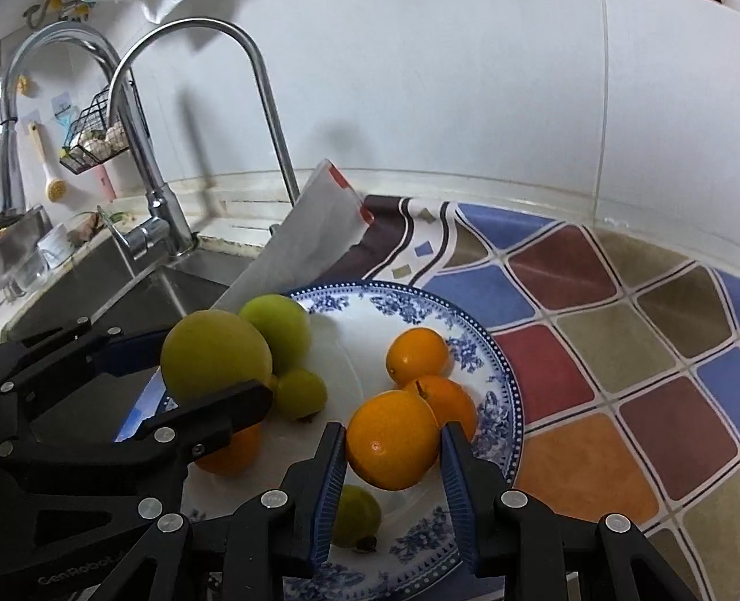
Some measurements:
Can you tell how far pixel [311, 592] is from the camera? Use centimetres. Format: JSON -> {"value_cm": 11}
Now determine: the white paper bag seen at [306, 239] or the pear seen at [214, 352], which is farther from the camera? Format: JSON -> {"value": "white paper bag"}
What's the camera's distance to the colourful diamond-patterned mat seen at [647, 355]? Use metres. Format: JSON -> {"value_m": 0.18}
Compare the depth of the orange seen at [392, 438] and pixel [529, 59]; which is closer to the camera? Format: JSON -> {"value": "orange seen at [392, 438]"}
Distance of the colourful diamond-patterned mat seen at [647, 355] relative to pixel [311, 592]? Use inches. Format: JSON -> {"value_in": 9}
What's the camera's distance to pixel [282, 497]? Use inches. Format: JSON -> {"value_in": 3}
